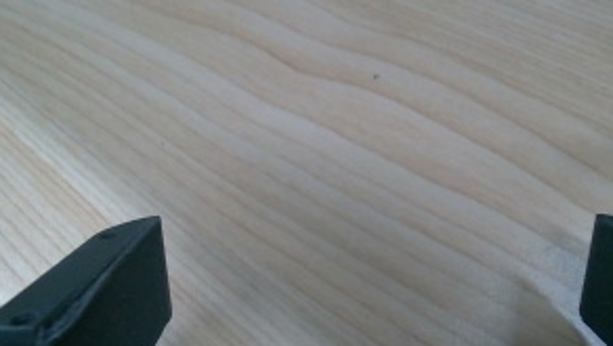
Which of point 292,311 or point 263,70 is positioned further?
point 263,70

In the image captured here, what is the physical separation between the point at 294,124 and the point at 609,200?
11.1cm

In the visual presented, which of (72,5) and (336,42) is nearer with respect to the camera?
(336,42)

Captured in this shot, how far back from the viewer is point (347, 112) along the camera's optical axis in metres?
0.17

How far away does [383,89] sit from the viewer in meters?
0.18

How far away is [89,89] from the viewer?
7.52 inches

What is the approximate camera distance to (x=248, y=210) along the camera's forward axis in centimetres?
15.2

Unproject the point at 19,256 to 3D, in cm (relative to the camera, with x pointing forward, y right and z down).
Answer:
(14.9, -9.1, 2.7)

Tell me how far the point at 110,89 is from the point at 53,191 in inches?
1.95

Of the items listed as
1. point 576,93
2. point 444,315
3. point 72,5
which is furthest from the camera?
point 72,5

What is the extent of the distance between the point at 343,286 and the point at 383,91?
0.08 metres

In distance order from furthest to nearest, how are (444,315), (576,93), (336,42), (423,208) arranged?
(336,42) → (576,93) → (423,208) → (444,315)

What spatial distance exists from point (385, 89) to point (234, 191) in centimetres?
7.2

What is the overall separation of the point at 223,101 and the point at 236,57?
0.082 ft

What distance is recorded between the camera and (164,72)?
194 mm

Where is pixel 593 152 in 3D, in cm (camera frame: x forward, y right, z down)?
(15.5, 10.1, -0.7)

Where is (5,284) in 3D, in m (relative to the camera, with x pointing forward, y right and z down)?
(0.143, -0.093, 0.035)

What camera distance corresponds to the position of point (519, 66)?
0.18m

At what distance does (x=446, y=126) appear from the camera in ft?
0.55

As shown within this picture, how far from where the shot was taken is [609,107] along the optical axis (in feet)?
0.55

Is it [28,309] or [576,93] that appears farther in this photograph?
[576,93]

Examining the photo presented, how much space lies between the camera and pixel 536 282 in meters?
0.13

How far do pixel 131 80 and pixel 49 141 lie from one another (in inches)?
1.54
